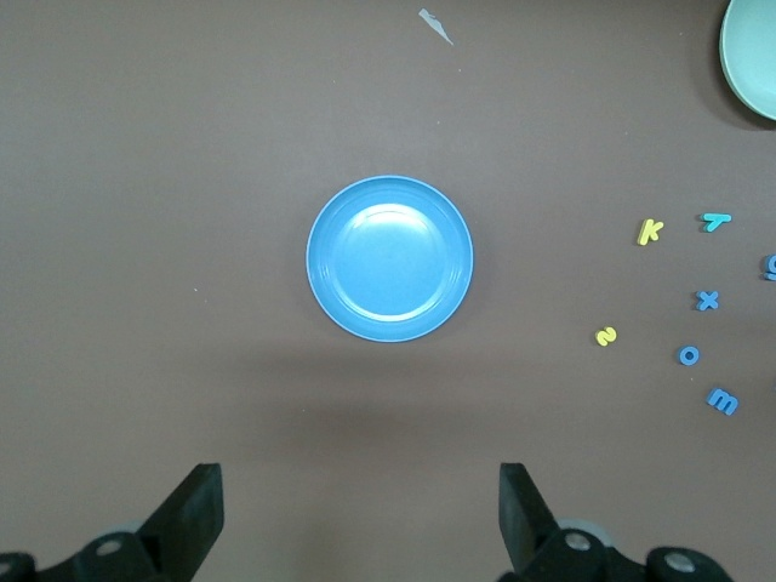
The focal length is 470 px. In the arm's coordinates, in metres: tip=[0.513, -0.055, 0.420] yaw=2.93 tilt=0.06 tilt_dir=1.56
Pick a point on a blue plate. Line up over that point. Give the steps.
Blue plate: at (389, 245)
Spot straight below the gripper: (379, 297)
Gap right in the picture ≈ 0.014 m
Gap up in the picture ≈ 0.064 m
Picture right, in the arm's axes = (cos(yaw), sin(yaw)) = (cos(2.93), sin(2.93)) = (-0.978, 0.210)
Picture up, in the arm's axes = (-sin(yaw), cos(yaw)) = (-0.210, -0.978)
Move = gap right × picture right + gap up × picture up = 0.014 × (-0.978, 0.210) + 0.064 × (-0.210, -0.978) = (-0.027, -0.060) m
New position = tip + move = (0.513, -0.055) + (-0.027, -0.060) = (0.486, -0.115) m
Length of the move = √((-0.027)² + (-0.060)²) = 0.066 m
Lined up to begin with (within 0.02 m)? 0.066 ≥ 0.02, so no
